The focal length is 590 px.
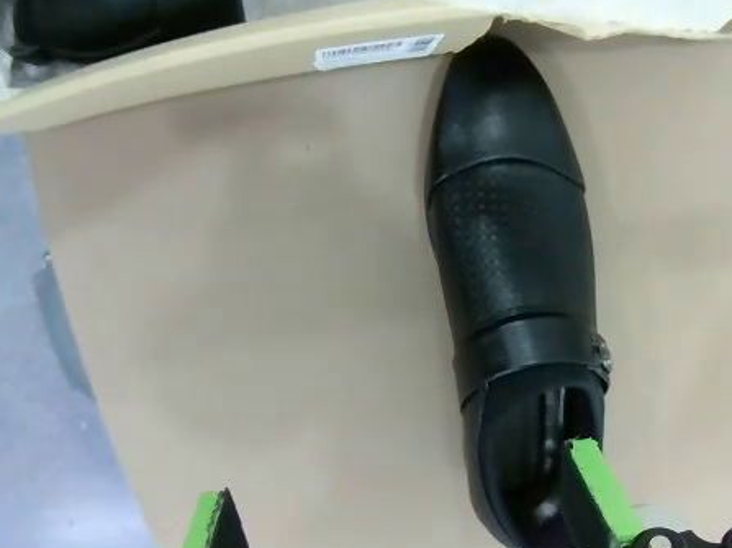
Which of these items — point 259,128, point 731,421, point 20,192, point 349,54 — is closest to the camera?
point 349,54

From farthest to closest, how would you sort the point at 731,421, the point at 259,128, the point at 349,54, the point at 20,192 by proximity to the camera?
the point at 20,192 > the point at 731,421 > the point at 259,128 > the point at 349,54

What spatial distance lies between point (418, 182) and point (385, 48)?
88mm

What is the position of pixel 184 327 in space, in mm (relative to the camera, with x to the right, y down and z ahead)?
(-105, 31, 331)

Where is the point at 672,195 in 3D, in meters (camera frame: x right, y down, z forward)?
(0.187, -0.050, 0.329)

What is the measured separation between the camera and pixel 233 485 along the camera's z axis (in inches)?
14.10

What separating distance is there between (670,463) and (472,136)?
0.932ft

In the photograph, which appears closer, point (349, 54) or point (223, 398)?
point (349, 54)

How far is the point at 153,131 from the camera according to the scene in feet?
0.993

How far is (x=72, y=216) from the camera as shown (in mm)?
311

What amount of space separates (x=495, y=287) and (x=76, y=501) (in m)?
1.464

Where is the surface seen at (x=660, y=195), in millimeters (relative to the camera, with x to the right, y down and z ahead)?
(179, -50, 328)

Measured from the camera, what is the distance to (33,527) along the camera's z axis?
1.358 meters

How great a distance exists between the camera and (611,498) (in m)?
0.107

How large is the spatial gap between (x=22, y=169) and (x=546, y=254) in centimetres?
122.1

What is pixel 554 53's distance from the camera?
30.5cm

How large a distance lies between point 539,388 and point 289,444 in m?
0.173

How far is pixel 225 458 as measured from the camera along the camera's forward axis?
0.353m

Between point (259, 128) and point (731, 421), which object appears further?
point (731, 421)

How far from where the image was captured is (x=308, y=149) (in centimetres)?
31.1

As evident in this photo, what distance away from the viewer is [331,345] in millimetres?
338

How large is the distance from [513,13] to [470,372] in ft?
0.520
